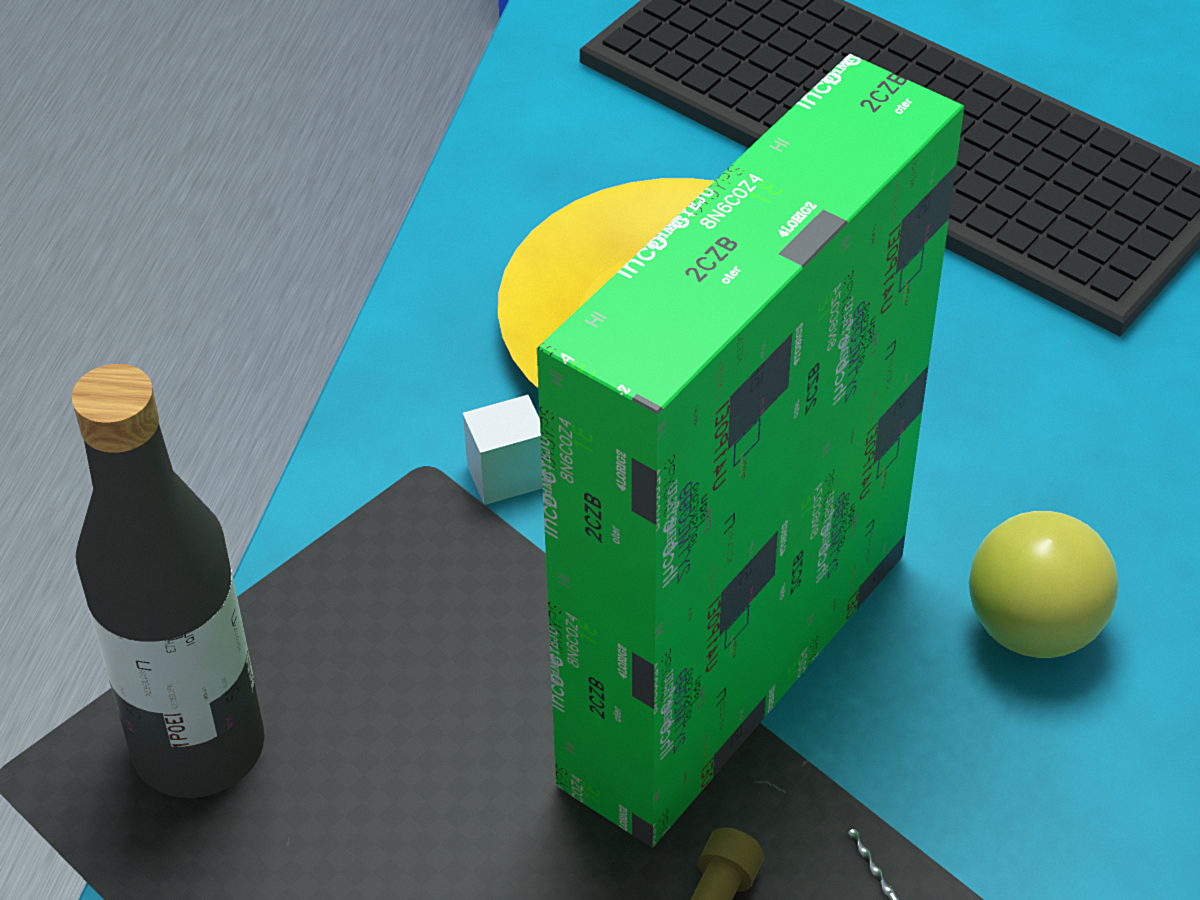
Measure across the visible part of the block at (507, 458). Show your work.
True span ~ 4.6 cm
Edges: (493, 405), (517, 494)
Span in the image = sqrt((517 - 493)**2 + (494 - 405)**2) = 92 px
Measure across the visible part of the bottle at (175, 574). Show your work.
True span ~ 5.8 cm
Edges: (86, 599), (228, 560)
Span in the image = sqrt((228 - 86)**2 + (599 - 560)**2) = 147 px
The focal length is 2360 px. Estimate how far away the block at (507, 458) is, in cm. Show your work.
Depth = focal length * true span / span in the image = 2360 * 4.6 / 92 = 118.0 cm
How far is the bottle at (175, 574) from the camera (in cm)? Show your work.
Depth = focal length * true span / span in the image = 2360 * 5.8 / 147 = 93.1 cm
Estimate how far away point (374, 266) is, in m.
2.437
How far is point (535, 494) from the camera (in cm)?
115.4
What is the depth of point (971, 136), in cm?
129.8
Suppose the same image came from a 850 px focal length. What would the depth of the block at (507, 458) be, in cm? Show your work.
Depth = focal length * true span / span in the image = 850 * 4.6 / 92 = 42.5 cm
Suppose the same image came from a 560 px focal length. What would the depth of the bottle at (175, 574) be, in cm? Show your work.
Depth = focal length * true span / span in the image = 560 * 5.8 / 147 = 22.1 cm
